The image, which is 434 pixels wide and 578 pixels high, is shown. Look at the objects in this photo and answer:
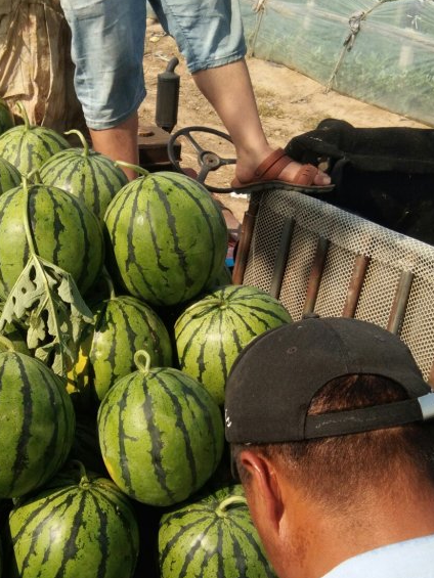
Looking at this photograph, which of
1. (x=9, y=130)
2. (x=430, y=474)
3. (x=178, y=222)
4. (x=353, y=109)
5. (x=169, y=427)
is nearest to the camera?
(x=430, y=474)

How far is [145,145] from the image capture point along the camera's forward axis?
4.83 metres

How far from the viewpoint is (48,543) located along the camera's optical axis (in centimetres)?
243

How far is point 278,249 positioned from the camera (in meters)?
4.03

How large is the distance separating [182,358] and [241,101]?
71.6 inches

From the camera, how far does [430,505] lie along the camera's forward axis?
1445 millimetres

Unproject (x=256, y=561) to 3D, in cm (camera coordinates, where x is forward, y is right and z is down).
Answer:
(256, 11, 79)

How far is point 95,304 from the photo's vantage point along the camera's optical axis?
3.05 metres

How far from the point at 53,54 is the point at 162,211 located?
177 cm

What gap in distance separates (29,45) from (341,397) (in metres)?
3.41

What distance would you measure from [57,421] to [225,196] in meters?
6.00

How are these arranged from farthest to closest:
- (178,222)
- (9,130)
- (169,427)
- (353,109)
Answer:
1. (353,109)
2. (9,130)
3. (178,222)
4. (169,427)

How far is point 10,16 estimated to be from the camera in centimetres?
437

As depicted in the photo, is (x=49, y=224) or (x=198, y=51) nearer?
(x=49, y=224)

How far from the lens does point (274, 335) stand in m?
1.67

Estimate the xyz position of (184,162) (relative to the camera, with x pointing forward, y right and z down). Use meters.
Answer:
(9.99, -0.36, -1.40)

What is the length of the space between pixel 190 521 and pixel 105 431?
14.6 inches

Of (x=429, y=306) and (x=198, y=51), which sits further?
(x=198, y=51)

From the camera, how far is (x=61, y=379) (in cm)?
287

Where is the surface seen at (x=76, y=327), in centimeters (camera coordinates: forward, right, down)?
(280, -45, 12)

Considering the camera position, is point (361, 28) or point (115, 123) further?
point (361, 28)

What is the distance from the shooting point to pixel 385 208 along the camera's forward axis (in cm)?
456

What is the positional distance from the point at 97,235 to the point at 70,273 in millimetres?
214
